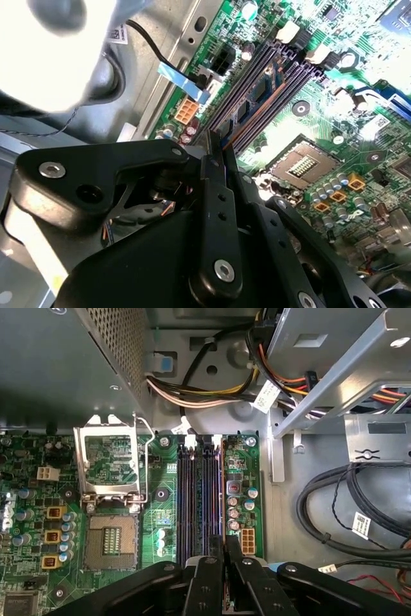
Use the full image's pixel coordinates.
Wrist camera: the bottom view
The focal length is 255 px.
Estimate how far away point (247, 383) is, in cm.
21.5
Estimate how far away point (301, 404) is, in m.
0.153
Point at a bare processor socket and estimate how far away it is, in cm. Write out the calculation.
Pixel: (110, 537)
Endpoints: (110, 568), (112, 516)
Span in the image = √((112 - 110)² + (568 - 516)²) = 52 px
Actual span ≈ 4.0 cm
Depth = focal length · actual span / span in the image = 255 · 4.0 / 52 = 19.6 cm
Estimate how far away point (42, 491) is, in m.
0.205
